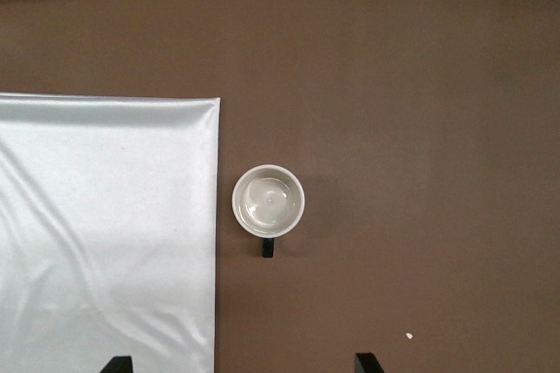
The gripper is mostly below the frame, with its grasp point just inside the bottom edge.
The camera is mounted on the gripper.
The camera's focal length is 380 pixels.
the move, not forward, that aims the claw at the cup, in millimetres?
14 millimetres to the right; 55 millimetres up
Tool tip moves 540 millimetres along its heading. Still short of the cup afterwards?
No
